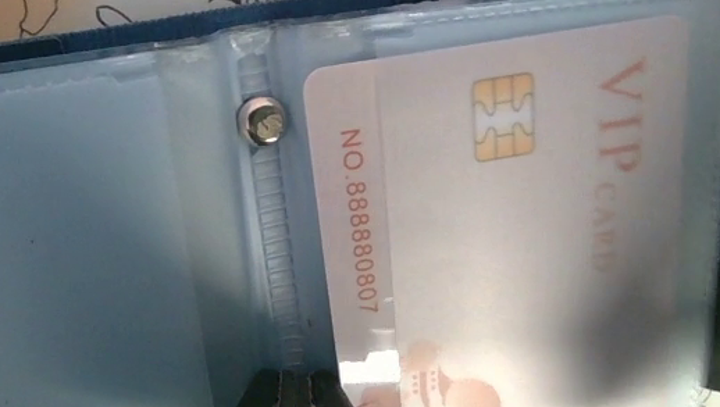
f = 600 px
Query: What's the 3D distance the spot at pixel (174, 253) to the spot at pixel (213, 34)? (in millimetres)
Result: Approximately 29 millimetres.
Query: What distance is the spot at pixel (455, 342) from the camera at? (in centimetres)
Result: Approximately 9 centimetres.
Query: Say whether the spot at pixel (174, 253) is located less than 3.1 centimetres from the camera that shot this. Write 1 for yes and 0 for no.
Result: 0
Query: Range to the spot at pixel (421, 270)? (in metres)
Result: Approximately 0.09 metres.
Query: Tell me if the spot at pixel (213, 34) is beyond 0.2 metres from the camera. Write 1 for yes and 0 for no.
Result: 0
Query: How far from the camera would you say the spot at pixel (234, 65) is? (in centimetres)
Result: Approximately 8 centimetres.
